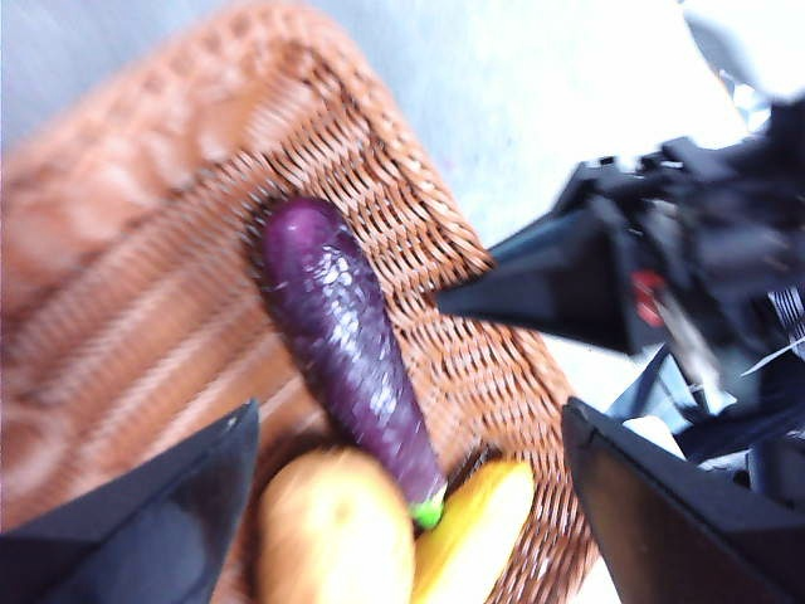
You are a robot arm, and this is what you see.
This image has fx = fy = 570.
Figure out the distance from the fingertips to the eggplant located at [322, 288]. Use centimeters. Leave out the unit. 10.9
